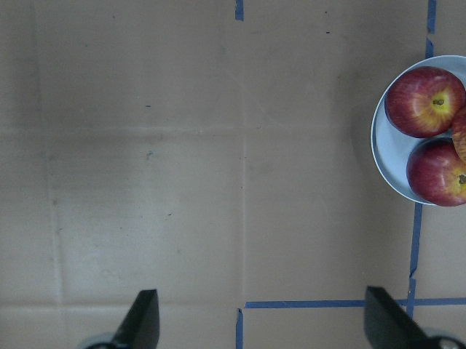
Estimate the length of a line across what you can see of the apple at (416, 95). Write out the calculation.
Physical size ≈ 7.0 cm
Edge pixels: (395, 81), (451, 119)
Size in the image = √((451 - 395)² + (119 - 81)²) = 68 px
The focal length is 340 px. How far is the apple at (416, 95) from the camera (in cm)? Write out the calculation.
Distance from the camera = focal length · physical size / size in the image = 340 · 7.0 / 68 = 35.0 cm
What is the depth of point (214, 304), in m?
0.463
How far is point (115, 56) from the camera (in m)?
0.416
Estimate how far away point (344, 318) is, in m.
0.468
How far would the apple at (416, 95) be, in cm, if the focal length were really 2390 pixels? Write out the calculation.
Distance from the camera = focal length · physical size / size in the image = 2390 · 7.0 / 68 = 246.0 cm
